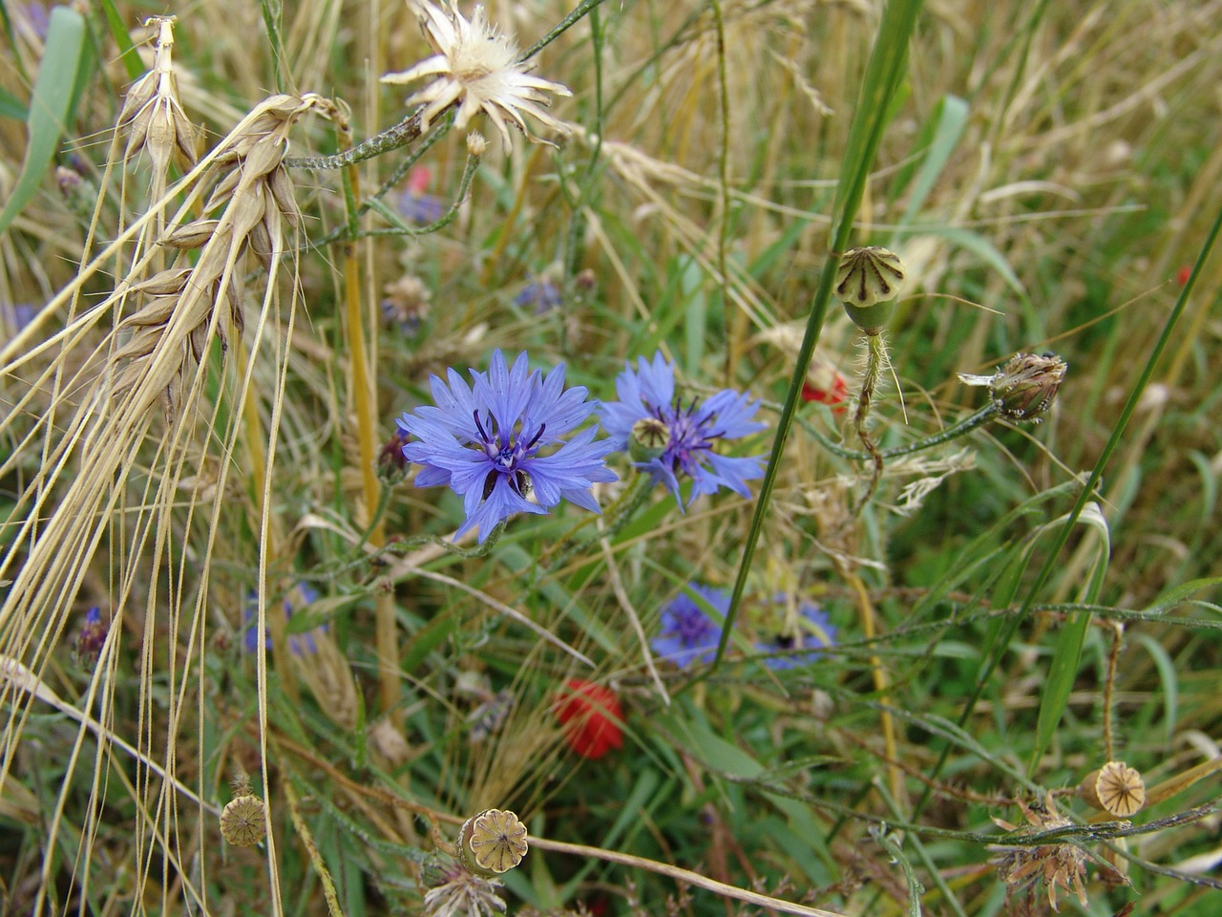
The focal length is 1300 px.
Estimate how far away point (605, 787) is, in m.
0.38
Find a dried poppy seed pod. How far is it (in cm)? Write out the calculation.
Pixel: (869, 285)
Edges: (867, 332), (872, 245)
Span in the image = sqrt((872 - 867)^2 + (332 - 245)^2) = 87 px
Actual span ≈ 1.7 cm
Distance = focal length * actual span / span in the image = 1300 * 1.7 / 87 = 25.4 cm
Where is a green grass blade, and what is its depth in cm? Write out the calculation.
Pixel: (1070, 645)
Edges: (1031, 774), (1103, 515)
Span in the image = sqrt((1103 - 1031)^2 + (774 - 515)^2) = 269 px
Actual span ≈ 6.4 cm
Distance = focal length * actual span / span in the image = 1300 * 6.4 / 269 = 30.9 cm
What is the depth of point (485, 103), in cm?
24.2
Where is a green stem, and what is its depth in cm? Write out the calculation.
Pixel: (913, 445)
Edges: (817, 443), (996, 414)
Span in the image = sqrt((996 - 817)^2 + (443 - 414)^2) = 181 px
Actual span ≈ 3.8 cm
Distance = focal length * actual span / span in the image = 1300 * 3.8 / 181 = 27.3 cm
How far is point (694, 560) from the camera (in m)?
0.41
